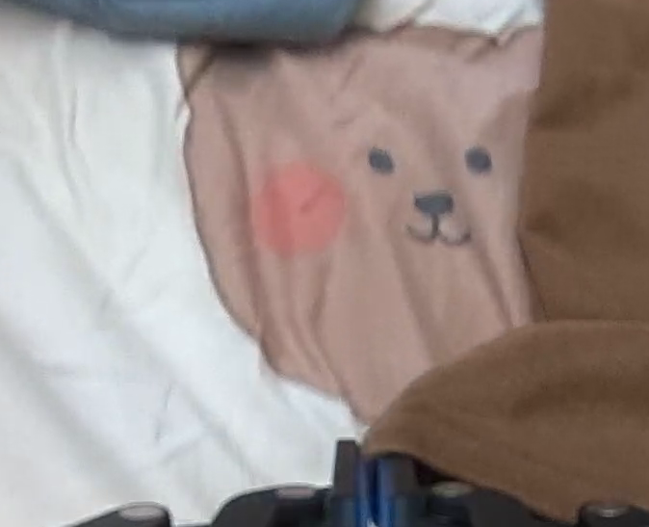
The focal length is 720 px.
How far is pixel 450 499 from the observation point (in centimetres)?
10.1

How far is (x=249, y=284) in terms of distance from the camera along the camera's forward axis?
0.24 metres

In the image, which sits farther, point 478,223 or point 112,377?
point 478,223

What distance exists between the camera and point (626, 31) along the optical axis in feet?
0.93

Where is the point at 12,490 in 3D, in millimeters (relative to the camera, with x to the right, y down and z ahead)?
(-103, 73, 208)

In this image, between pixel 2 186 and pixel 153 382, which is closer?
pixel 153 382

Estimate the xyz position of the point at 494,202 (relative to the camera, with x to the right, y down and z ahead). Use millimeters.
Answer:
(63, -23, 257)

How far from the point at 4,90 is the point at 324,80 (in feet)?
0.46

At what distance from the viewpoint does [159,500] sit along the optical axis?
202mm

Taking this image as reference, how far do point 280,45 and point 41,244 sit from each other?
0.12 metres

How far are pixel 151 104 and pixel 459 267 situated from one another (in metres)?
0.14

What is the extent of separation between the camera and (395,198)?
25.8 centimetres

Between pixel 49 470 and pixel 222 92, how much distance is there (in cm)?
15.8

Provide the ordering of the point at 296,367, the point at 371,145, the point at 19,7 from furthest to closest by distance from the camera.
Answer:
the point at 19,7, the point at 371,145, the point at 296,367

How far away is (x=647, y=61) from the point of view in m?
0.28

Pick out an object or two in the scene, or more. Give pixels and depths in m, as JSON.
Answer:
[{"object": "cream bear-print bedspread", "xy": [5, 237], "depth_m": 0.240}]

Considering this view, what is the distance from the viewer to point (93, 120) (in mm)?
274

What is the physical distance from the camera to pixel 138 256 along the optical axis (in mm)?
250
